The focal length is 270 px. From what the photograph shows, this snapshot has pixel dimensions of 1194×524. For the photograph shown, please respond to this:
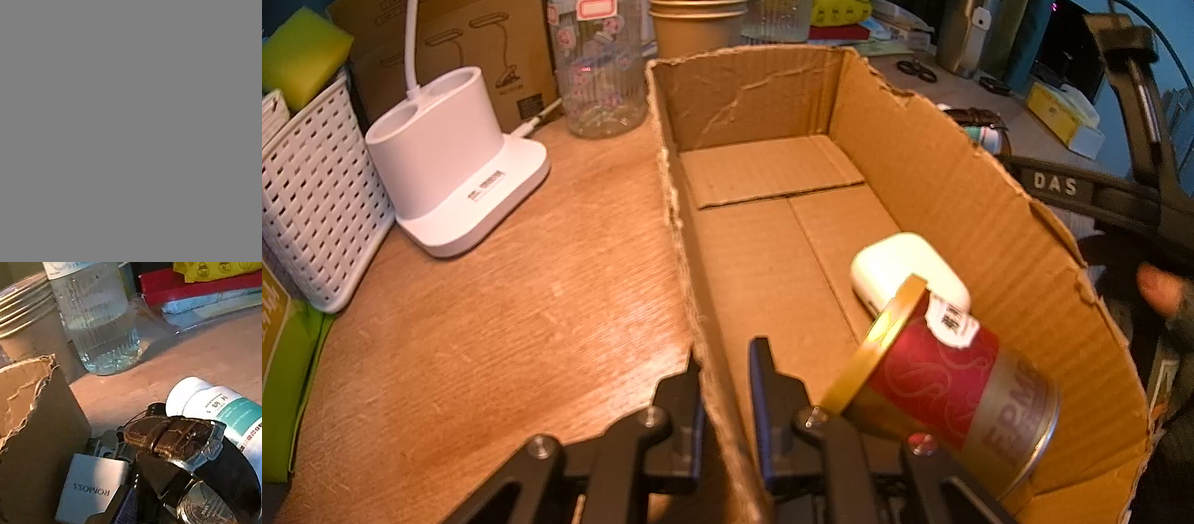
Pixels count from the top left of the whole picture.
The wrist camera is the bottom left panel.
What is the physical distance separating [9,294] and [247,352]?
0.724 feet

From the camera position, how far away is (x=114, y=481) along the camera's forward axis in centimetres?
13.7

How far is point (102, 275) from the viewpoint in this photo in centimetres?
20.7

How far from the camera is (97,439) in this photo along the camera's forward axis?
19.8 centimetres

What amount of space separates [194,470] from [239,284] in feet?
0.981

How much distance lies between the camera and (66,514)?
129mm

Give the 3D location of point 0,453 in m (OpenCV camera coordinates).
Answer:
(-0.060, 0.024, 0.107)

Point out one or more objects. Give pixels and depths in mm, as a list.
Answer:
- silver charger [92, 487]: 137 mm
- white pill bottle [238, 426]: 120 mm
- brown-strapped wristwatch [203, 477]: 87 mm

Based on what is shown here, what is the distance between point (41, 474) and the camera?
134mm

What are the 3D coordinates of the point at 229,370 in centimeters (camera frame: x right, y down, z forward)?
(8.4, -2.0, 21.6)

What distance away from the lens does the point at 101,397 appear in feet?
0.788

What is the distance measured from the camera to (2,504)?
10.2 centimetres

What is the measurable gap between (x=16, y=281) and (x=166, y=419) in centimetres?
37.9

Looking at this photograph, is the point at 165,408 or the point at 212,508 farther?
the point at 165,408

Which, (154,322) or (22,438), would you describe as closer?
(22,438)

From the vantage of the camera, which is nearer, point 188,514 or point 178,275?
point 188,514

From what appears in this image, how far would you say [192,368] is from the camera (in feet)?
0.766

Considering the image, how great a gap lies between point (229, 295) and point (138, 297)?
158mm
